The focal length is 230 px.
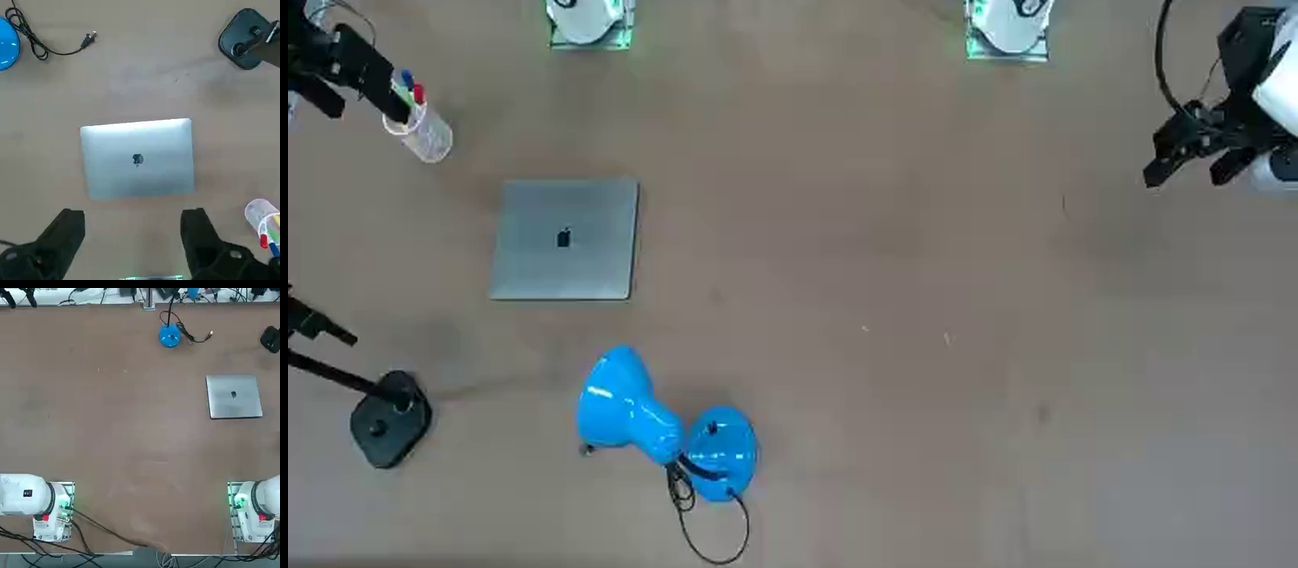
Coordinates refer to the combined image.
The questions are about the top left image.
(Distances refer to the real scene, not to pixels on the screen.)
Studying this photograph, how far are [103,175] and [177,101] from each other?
0.29m

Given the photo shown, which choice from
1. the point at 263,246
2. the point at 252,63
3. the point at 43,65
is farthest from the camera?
the point at 43,65

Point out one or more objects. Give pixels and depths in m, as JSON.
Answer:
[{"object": "silver laptop", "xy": [137, 157], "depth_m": 0.630}]

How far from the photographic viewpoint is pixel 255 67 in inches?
23.01

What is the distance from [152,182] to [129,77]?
29.7cm

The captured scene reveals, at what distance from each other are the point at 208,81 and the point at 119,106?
0.813 feet

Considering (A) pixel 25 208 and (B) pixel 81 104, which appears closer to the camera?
(B) pixel 81 104

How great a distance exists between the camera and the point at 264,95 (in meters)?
0.59

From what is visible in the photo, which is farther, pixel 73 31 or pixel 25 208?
pixel 25 208

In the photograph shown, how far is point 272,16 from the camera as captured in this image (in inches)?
22.23

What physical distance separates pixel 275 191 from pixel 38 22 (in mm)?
802

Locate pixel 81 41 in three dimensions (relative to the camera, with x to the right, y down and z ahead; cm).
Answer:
(-15.2, -25.9, 60.1)

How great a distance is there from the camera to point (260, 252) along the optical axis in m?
0.66

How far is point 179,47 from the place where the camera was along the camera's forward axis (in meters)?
0.59

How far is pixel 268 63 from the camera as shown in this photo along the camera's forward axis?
0.58 metres

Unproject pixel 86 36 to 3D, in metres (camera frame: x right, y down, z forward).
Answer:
(-0.141, -0.274, 0.598)

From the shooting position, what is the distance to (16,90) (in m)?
0.63

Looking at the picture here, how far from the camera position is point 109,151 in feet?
2.08
